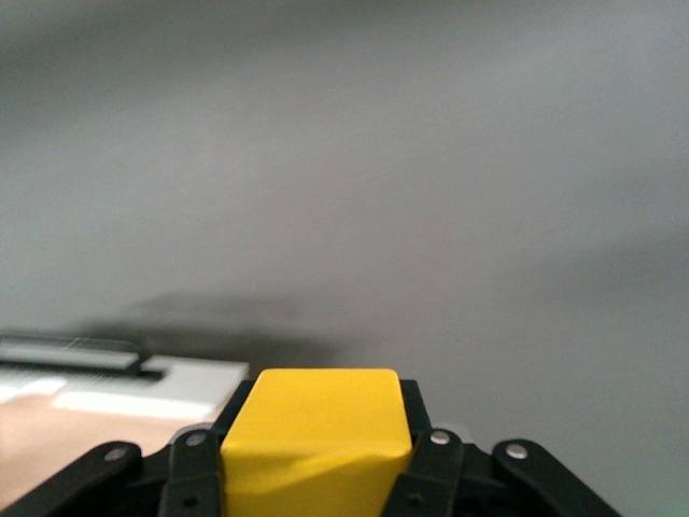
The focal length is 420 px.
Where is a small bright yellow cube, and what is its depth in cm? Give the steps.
Location: (317, 446)
Edges: (223, 443), (410, 443)
Apparent size = 410 - 223 = 187 px
True size ~ 4.7 cm
Depth = focal length * true size / apparent size = 420 * 4.7 / 187 = 10.6 cm
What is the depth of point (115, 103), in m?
0.456
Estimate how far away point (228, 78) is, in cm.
43.7
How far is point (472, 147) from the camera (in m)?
0.429
